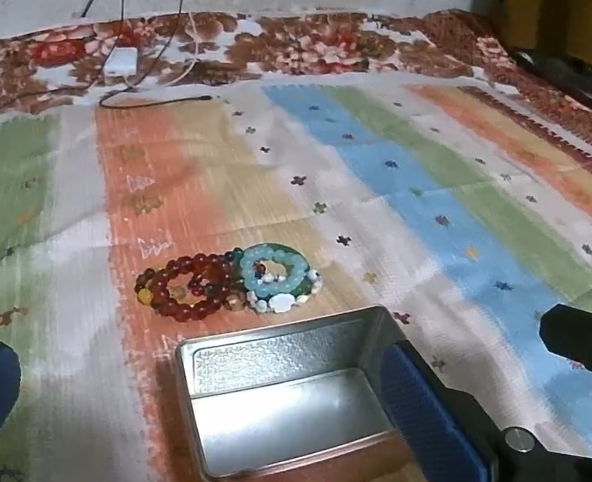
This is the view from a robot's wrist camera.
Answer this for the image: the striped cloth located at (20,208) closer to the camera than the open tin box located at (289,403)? No
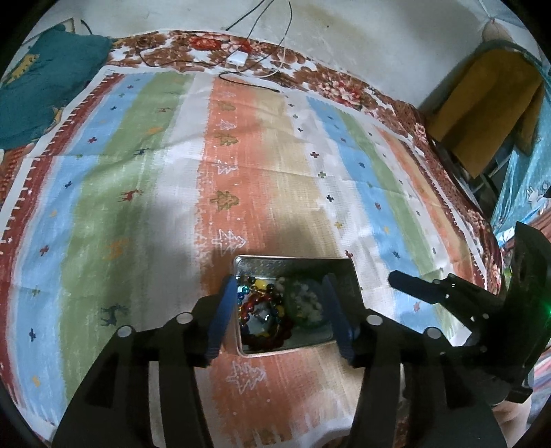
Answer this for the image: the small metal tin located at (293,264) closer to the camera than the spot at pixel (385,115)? Yes
